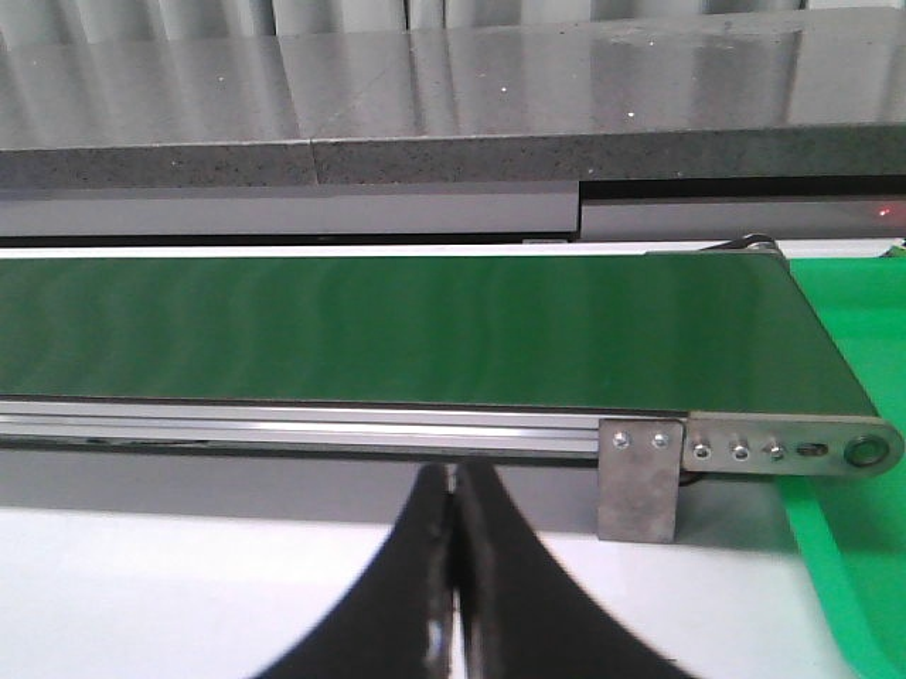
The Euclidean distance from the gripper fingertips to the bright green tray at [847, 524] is eleven inches.
